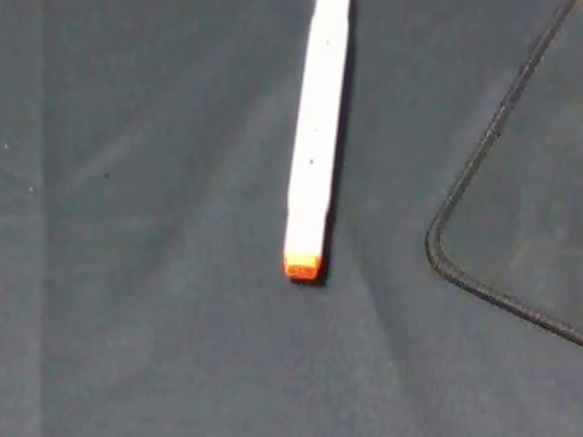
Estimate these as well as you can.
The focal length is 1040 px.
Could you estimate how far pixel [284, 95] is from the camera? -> 437 mm
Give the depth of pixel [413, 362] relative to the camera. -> 375 mm
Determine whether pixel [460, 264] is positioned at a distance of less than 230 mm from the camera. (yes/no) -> no
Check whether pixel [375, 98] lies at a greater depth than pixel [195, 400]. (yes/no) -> yes
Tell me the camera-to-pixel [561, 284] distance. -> 391 mm
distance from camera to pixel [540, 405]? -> 367 mm
